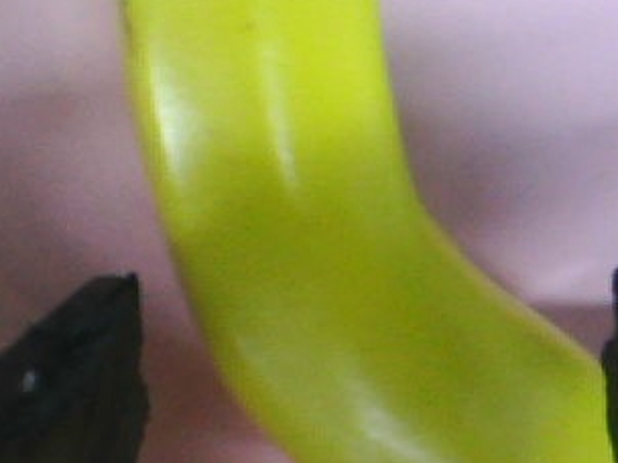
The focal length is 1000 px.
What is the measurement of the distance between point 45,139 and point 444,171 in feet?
0.22

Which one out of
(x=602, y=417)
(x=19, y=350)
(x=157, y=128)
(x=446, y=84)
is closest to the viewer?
(x=19, y=350)

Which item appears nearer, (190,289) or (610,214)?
(190,289)

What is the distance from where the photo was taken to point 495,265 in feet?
0.58

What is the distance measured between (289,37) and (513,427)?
61 mm

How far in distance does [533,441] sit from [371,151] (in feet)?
0.15

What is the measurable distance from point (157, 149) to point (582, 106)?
91 mm

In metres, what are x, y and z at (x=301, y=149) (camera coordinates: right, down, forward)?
(-0.001, -0.010, 0.123)

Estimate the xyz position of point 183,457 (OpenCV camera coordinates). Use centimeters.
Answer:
(-1.8, 3.3, 15.6)

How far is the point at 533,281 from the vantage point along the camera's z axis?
181mm

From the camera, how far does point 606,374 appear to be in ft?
0.40

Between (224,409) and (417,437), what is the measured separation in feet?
0.12

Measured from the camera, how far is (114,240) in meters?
0.15

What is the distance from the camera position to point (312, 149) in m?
0.12

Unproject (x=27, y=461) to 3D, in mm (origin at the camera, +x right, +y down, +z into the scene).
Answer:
(-23, 19, 88)

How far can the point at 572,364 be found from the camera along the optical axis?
147mm

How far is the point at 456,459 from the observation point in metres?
0.14

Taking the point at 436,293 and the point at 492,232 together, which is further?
the point at 492,232

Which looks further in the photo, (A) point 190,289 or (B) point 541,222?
(B) point 541,222

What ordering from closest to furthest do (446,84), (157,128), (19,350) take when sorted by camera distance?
1. (19,350)
2. (157,128)
3. (446,84)

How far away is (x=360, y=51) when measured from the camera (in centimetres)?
12.4

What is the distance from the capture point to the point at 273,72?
0.393 feet

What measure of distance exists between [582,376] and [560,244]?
0.132ft
